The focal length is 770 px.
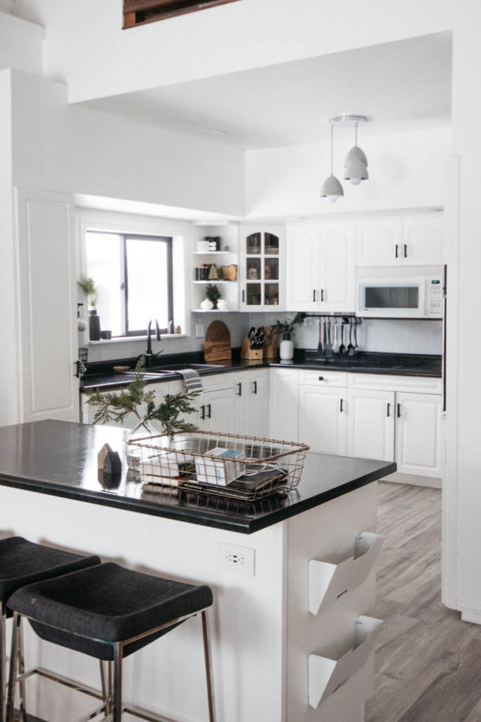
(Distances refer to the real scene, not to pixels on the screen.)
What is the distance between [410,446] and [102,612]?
4.21 meters

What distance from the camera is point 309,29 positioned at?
3709mm

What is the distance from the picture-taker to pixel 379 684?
3045mm

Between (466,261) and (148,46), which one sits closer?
(466,261)

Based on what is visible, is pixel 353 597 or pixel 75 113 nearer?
pixel 353 597

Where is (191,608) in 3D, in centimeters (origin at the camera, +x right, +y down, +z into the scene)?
(-14, 70, 217)

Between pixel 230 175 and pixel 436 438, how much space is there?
2.65m

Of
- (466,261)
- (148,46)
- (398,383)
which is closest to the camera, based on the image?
(466,261)

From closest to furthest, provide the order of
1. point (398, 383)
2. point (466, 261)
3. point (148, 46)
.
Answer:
point (466, 261), point (148, 46), point (398, 383)

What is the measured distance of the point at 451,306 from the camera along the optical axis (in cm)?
350

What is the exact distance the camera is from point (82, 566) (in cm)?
249

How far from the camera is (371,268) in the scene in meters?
6.29

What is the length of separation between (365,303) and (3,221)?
3052 millimetres

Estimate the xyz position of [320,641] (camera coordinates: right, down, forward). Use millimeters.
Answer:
(257, 897, 2451)

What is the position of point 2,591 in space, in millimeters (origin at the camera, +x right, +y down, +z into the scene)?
(-712, 690, 2293)

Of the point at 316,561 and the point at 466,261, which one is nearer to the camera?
the point at 316,561

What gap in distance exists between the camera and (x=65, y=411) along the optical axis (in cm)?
481

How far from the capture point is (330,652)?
98.7 inches

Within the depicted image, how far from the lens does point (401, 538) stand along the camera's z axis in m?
4.77

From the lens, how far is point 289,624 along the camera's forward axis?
89.4 inches

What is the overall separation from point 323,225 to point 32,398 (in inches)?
121

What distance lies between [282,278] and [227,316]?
74 centimetres

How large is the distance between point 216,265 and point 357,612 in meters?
4.61
